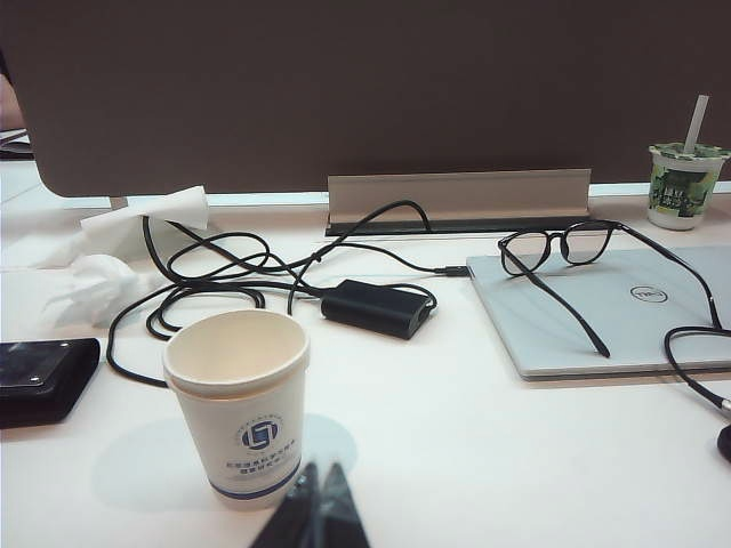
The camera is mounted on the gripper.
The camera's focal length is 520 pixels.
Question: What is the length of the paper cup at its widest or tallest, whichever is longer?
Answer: 10.3 cm or so.

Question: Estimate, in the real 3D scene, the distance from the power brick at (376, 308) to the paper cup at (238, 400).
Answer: About 22.1 cm apart.

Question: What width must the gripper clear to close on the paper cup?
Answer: Roughly 6.4 cm.

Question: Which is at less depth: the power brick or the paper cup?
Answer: Going with the paper cup.

